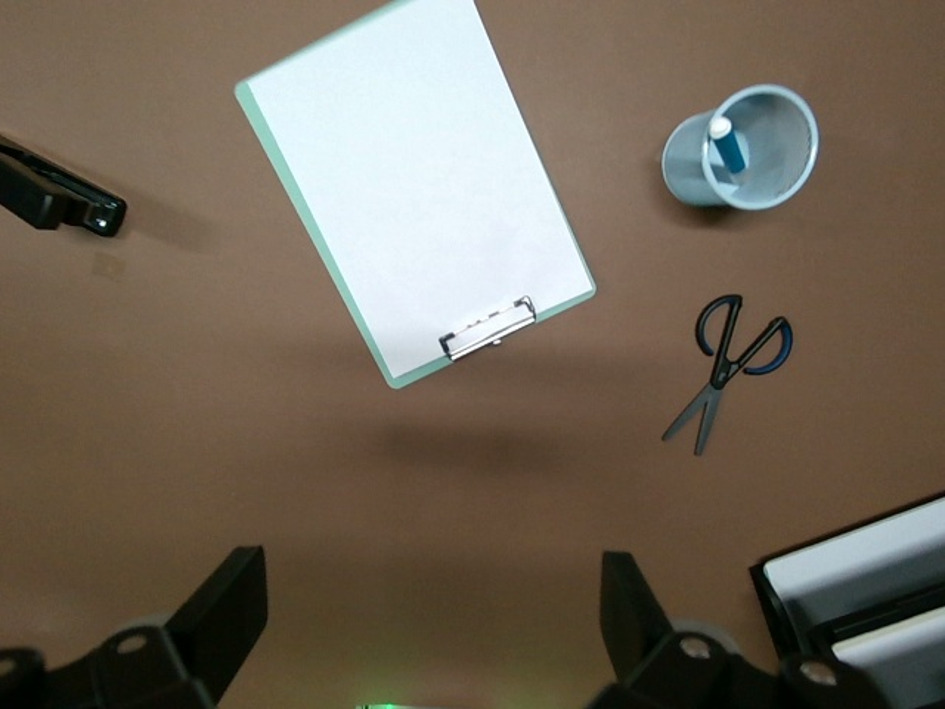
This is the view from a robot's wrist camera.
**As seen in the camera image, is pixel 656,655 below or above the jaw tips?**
below

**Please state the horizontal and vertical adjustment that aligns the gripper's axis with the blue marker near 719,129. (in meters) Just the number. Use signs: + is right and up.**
[0.189, 0.194]

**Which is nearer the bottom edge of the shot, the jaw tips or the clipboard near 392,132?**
the jaw tips

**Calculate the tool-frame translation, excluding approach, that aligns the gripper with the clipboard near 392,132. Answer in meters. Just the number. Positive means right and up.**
[-0.061, 0.220]

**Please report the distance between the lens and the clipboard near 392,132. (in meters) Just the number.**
0.513

